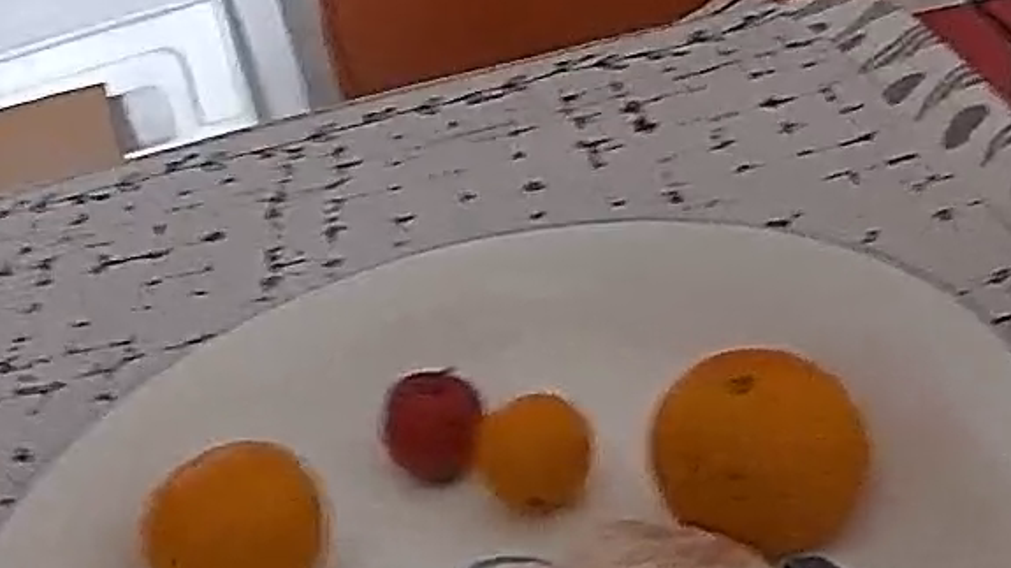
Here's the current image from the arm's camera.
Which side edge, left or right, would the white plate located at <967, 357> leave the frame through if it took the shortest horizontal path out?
right
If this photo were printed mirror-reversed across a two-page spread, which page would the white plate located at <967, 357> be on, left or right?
left
